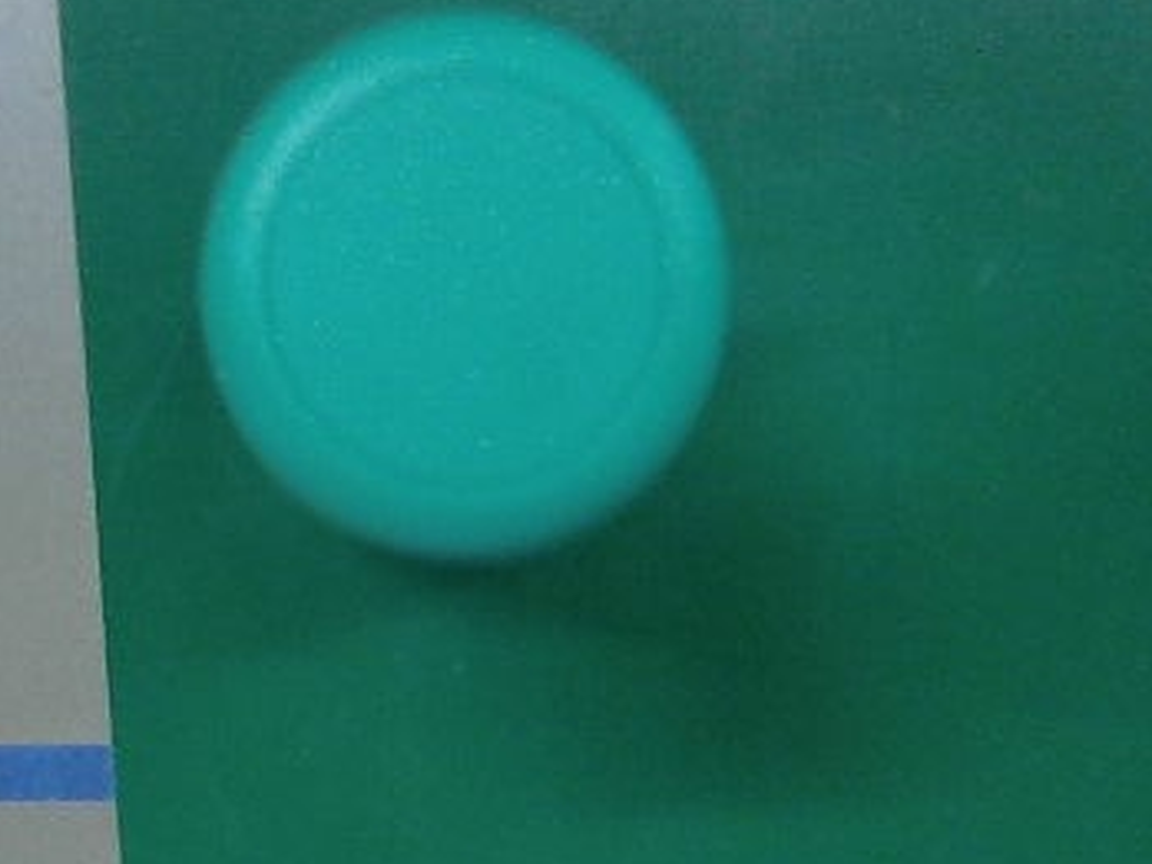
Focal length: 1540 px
How wide is the green round-capped plastic button at pixel x=461, y=283, for grasping purposes? (Unit: centimetres) Tell me briefly.
The green round-capped plastic button at pixel x=461, y=283: about 5.2 cm.

Let me know the depth of the green round-capped plastic button at pixel x=461, y=283. (Unit: centimetres) Tell me briefly.
Its depth is about 14.7 cm.

